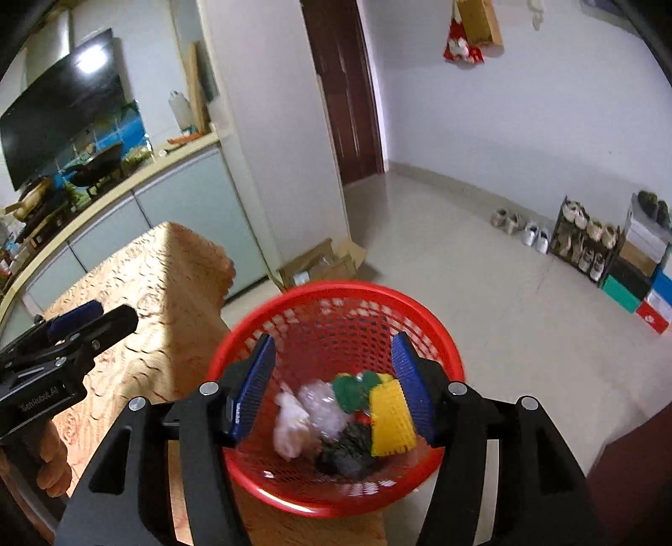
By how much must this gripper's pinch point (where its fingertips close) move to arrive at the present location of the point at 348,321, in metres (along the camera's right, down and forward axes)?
(0.014, 0.012, 0.140)

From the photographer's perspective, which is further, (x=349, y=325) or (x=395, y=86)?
(x=395, y=86)

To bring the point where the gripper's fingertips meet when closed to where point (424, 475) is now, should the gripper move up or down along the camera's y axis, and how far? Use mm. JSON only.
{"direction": "down", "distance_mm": 87}

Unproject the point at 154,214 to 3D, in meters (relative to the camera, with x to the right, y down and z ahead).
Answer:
(-0.690, -0.235, 0.802)

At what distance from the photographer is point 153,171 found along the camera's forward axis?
724 mm

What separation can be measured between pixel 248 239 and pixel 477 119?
5.015 feet

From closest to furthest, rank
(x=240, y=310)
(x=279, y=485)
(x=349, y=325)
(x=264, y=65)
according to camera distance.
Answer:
(x=279, y=485), (x=349, y=325), (x=264, y=65), (x=240, y=310)

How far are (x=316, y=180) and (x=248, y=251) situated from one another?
1.619ft

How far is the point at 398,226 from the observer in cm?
148.6

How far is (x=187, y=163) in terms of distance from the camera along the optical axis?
79.5 centimetres

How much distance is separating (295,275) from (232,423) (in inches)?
37.29

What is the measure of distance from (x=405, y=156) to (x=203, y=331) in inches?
81.35

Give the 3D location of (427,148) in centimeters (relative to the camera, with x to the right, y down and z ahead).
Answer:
(70.7, -96.3, 170.5)

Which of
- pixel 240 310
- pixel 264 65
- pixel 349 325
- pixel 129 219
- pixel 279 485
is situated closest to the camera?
pixel 279 485

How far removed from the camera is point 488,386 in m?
0.715

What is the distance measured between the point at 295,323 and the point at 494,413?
21.9 centimetres

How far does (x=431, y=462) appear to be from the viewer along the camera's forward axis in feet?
0.404

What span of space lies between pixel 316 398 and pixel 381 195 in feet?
5.676

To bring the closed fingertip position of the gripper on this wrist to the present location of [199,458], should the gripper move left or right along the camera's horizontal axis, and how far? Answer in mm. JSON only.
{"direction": "left", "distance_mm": 35}

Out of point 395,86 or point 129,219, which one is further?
point 395,86

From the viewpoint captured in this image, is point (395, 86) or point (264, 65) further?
point (395, 86)

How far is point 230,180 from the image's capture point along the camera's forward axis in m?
0.934

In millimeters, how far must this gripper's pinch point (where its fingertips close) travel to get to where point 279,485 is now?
132

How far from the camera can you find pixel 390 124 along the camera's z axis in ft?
6.020

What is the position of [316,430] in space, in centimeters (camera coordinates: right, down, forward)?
(-1.9, 16.9, 24.7)

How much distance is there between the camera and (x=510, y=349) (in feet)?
2.592

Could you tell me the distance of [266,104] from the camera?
62.4 centimetres
